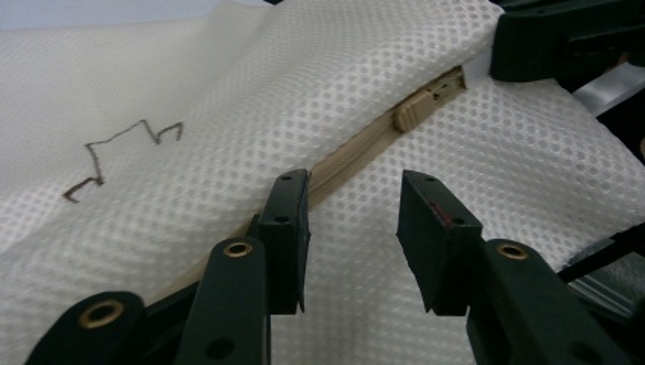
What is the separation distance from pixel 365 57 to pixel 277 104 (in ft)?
0.120

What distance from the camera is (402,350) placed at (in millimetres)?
123

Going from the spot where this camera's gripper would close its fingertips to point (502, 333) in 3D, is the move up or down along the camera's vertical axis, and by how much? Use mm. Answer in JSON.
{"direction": "down", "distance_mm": 20}

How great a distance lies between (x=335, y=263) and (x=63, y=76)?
236 millimetres

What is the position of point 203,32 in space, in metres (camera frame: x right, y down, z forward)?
(-0.110, -0.138, 0.302)

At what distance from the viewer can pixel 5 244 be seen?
0.140m

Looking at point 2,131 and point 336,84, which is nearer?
point 336,84

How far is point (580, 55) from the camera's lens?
10.3cm

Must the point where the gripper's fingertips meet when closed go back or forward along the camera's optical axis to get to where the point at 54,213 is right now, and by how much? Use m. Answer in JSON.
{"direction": "forward", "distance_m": 0.040}

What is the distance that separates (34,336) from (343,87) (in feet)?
0.383

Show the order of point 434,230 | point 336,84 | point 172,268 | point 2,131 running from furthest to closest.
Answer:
point 2,131 → point 336,84 → point 172,268 → point 434,230

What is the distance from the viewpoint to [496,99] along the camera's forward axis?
4.83 inches

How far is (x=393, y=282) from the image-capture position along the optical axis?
11.4 cm

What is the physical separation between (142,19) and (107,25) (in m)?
0.035

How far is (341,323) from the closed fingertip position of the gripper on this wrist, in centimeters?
4.2

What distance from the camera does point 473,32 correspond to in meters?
0.113

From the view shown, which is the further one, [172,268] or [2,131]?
[2,131]

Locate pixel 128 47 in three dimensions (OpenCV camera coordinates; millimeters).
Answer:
(-155, -108, 262)

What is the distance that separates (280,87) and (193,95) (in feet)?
0.428

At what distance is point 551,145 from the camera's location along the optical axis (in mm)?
122

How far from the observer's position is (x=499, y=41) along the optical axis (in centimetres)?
11.2

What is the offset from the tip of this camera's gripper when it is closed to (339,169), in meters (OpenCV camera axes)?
(-0.004, -0.012, 0.003)

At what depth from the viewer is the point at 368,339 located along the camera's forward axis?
0.405 feet

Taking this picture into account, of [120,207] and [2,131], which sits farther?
[2,131]

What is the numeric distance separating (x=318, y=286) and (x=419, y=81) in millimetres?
80

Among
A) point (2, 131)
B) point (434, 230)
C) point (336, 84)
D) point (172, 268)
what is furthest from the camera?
point (2, 131)

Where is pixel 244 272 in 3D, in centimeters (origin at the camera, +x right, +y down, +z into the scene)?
(-1.4, 1.7, 6.1)
